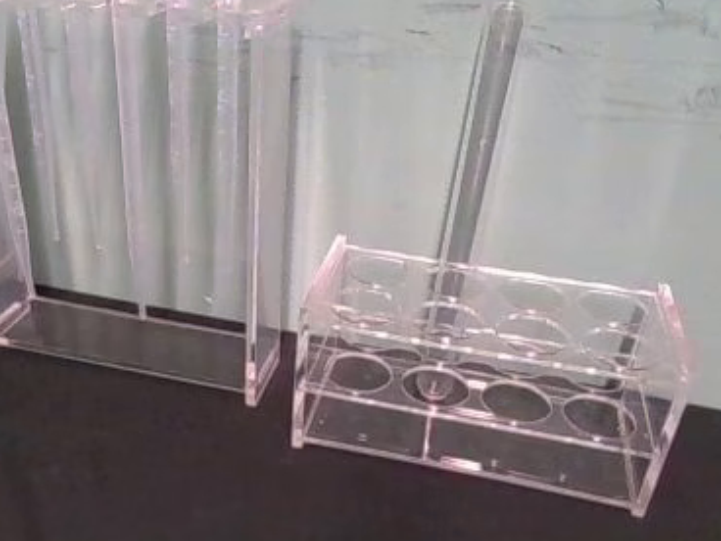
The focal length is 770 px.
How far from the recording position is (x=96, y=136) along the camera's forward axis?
0.402 meters

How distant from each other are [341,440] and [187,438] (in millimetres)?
71

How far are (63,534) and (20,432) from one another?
70 mm

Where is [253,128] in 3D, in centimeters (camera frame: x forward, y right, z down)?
(31.5, -4.4, -5.7)

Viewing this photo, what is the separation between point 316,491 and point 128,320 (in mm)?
163

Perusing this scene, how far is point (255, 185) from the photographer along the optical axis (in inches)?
12.79

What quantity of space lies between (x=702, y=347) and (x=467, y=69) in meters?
0.179

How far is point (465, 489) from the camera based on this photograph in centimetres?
33.2

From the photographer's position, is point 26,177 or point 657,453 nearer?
point 657,453

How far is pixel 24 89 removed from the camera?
0.393m

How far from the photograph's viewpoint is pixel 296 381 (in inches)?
13.28

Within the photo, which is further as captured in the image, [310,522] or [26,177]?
[26,177]

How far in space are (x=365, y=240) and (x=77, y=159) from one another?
0.529 ft

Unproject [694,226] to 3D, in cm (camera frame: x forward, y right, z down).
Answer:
(36.6, 15.1, -1.9)

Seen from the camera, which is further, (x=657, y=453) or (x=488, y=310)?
(x=488, y=310)

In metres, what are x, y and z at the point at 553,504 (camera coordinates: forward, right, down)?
(0.330, 0.082, 0.100)

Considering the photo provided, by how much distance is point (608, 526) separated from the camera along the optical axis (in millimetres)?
322

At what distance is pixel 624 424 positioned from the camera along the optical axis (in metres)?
0.368

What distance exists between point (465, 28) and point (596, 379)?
182mm

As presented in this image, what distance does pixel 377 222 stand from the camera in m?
0.397

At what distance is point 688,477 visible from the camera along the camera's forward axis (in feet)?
1.161
